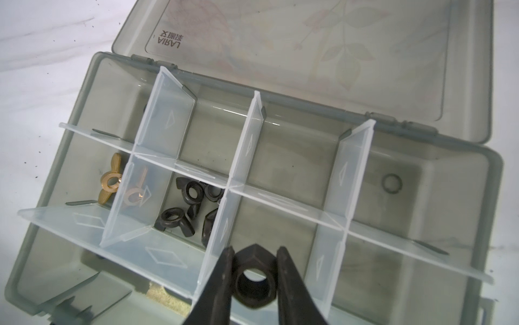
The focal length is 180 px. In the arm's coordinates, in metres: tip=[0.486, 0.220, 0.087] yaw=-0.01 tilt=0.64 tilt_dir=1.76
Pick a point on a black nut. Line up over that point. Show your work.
Black nut: at (255, 293)
Spot straight below the gripper: (251, 257)
Error right in the picture ≈ 0.002 m
Error up in the picture ≈ -0.014 m
Picture right, in the arm's axes = (cos(yaw), sin(yaw)) = (cos(-0.01), sin(-0.01)) = (1.000, -0.010)
Picture up, in the arm's axes = (-sin(yaw), cos(yaw)) = (0.010, 1.000)
Move = error right * picture right + error up * picture up = 0.002 * (1.000, -0.010) + (-0.014) * (0.010, 1.000) = (0.002, -0.014) m
Goal = tip + move = (0.486, 0.220) + (0.002, -0.014) = (0.488, 0.206) m
Length of the move = sqrt(0.002^2 + (-0.014)^2) = 0.014 m
Already lined up (within 0.02 m)? 0.014 < 0.02, so yes
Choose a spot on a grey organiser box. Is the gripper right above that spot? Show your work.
Grey organiser box: at (363, 120)
Spot straight below the gripper: (251, 257)
Error right in the picture ≈ 0.070 m
Error up in the picture ≈ 0.074 m
Picture right, in the arm's axes = (cos(yaw), sin(yaw)) = (cos(-0.01), sin(-0.01)) = (1.000, -0.010)
Picture up, in the arm's axes = (-sin(yaw), cos(yaw)) = (0.010, 1.000)
Move = error right * picture right + error up * picture up = 0.070 * (1.000, -0.010) + 0.074 * (0.010, 1.000) = (0.071, 0.073) m
Goal = tip + move = (0.486, 0.220) + (0.071, 0.073) = (0.557, 0.293) m
Length of the move = sqrt(0.071^2 + 0.073^2) = 0.102 m
Lined up (within 0.02 m)? 0.102 >= 0.02, so no
